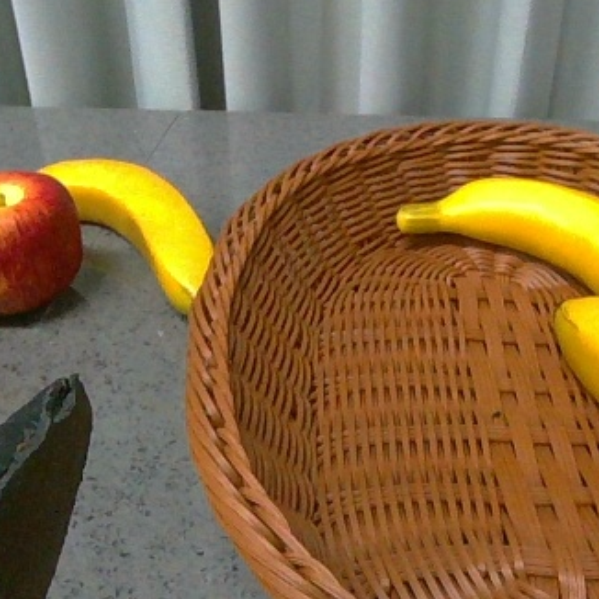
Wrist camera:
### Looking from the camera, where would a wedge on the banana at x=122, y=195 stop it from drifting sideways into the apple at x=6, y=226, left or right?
left

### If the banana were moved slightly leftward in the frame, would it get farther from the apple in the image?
no

